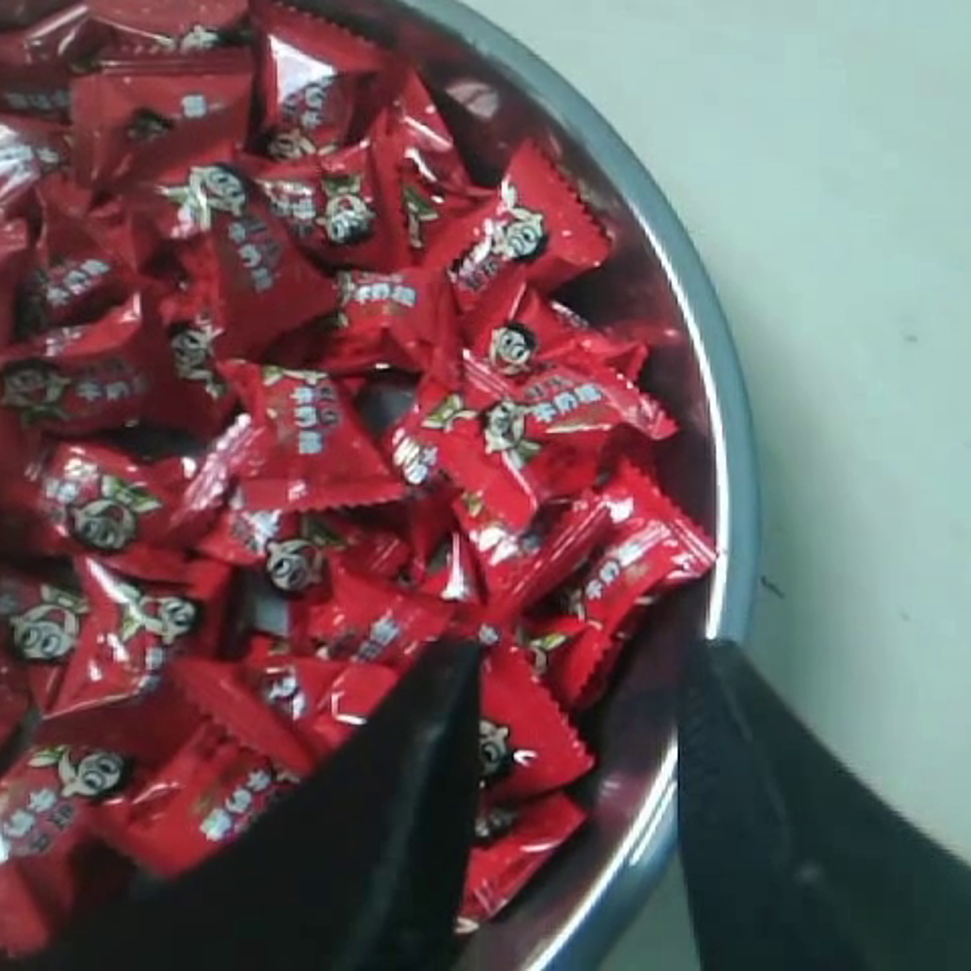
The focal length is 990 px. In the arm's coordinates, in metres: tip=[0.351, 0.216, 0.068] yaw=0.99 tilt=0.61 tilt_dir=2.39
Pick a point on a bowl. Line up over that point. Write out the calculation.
Bowl: at (502, 100)
Going straight down, the gripper lands at: (532, 700)
Error right in the image ≈ -0.010 m
Error up in the image ≈ 0.123 m
Image right, in the arm's axes = (cos(yaw), sin(yaw)) = (cos(0.99), sin(0.99)) = (0.549, 0.836)
Image up, in the arm's axes = (-sin(yaw), cos(yaw)) = (-0.836, 0.549)
Move = error right * image right + error up * image up = -0.010 * (0.549, 0.836) + 0.123 * (-0.836, 0.549) = (-0.108, 0.059) m
Target = tip + move = (0.351, 0.216) + (-0.108, 0.059) = (0.243, 0.275) m
Length of the move = sqrt((-0.108)^2 + 0.059^2) = 0.123 m
Lined up already (within 0.02 m)? 0.123 >= 0.02, so no
